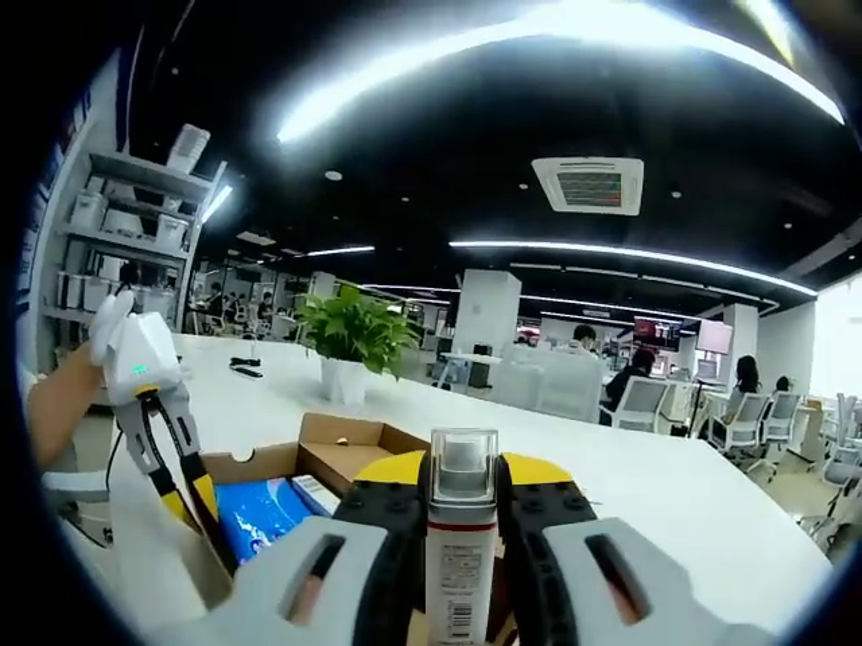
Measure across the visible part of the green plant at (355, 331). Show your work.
Real size ≈ 18.9 cm
Endpoints: (342, 360), (371, 299)
Size in the image = √((371 - 342)² + (360 - 299)²) = 68 px
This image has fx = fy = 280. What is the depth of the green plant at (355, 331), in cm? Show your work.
Distance from the camera = focal length · real size / size in the image = 280 · 18.9 / 68 = 77.8 cm
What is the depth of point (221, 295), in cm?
412.6
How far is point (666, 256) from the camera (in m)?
2.959
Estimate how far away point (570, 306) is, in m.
4.608
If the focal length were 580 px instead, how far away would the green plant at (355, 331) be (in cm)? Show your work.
Distance from the camera = focal length · real size / size in the image = 580 · 18.9 / 68 = 161.2 cm
